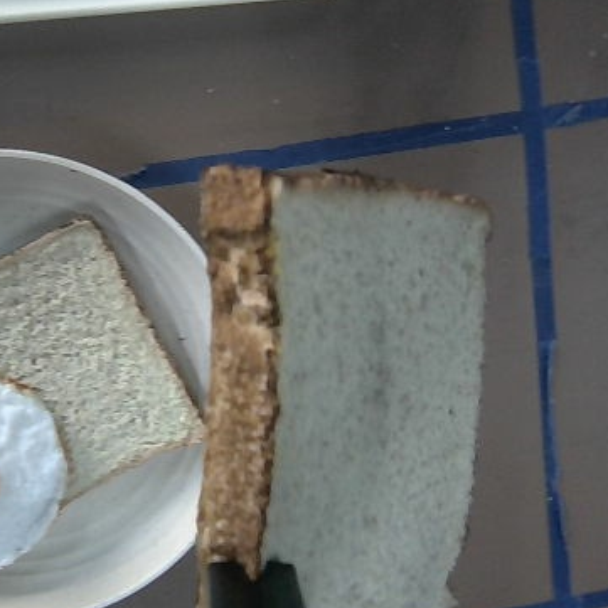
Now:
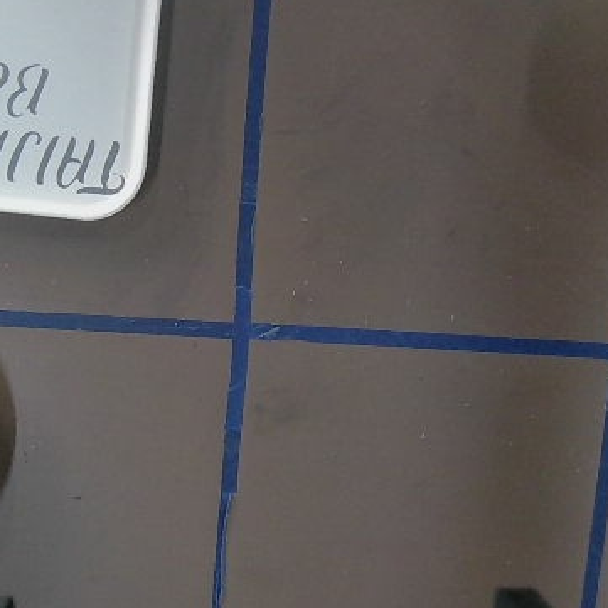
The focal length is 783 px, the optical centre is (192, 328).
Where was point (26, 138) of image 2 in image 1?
out of view
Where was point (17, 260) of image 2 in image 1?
[223, 79]
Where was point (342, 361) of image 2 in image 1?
out of view
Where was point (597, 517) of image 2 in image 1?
out of view
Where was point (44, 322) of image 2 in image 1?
[273, 160]
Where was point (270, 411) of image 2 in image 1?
[583, 221]
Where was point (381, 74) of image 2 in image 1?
out of view
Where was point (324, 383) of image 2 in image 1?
out of view
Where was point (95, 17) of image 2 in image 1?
out of view
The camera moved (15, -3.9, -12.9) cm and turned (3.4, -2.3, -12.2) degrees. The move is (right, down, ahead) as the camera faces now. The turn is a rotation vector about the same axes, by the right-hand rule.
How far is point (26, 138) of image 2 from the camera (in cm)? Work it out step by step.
In image 1: out of view, so can't triangulate
Depth by eye: about 45.8 cm
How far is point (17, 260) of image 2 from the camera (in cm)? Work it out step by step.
In image 1: (223, 79)
Lens distortion: small
Without the rotation = (223, 79) rotated by (-3.4, 2.3, 12.2) degrees = (300, 143)
Shift in x = 300 - 17 = 283 px
Pixels from centre = 300 - 192 = 108 px
Depth = (focal length * move right - pixels from centre * move ahead) / shift = (783 * 15 - 108 * (-12.9)) / 283 = (11745 - (-1393.2)) / 283 = 13138.2 / 283 = 46.4 cm
